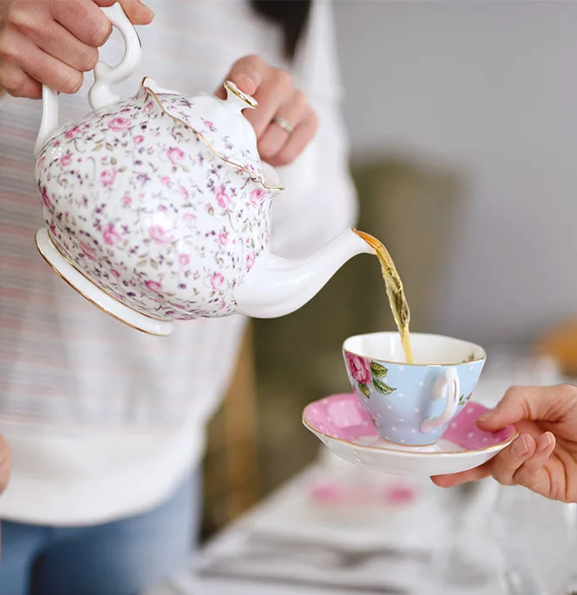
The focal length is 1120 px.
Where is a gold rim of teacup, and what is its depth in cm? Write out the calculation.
Location: (415, 364)
Endpoints: (344, 345), (485, 353)
Size in pixels = √((485 − 344)² + (353 − 345)²) = 141 px
Physical size ≈ 9.6 cm
Depth = focal length × physical size / size in pixels = 1120 × 9.6 / 141 = 76.3 cm
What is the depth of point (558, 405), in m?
0.80
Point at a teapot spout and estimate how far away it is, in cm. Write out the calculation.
Location: (295, 277)
Endpoints: (237, 307), (366, 242)
Size in pixels = √((366 − 237)² + (307 − 242)²) = 144 px
Physical size ≈ 9.6 cm
Depth = focal length × physical size / size in pixels = 1120 × 9.6 / 144 = 74.7 cm
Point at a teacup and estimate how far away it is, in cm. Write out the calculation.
Location: (414, 383)
Endpoints: (348, 374), (474, 387)
Size in pixels = √((474 − 348)² + (387 − 374)²) = 127 px
Physical size ≈ 8.5 cm
Depth = focal length × physical size / size in pixels = 1120 × 8.5 / 127 = 75.0 cm
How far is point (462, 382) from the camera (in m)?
0.74
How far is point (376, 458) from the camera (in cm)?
70.6
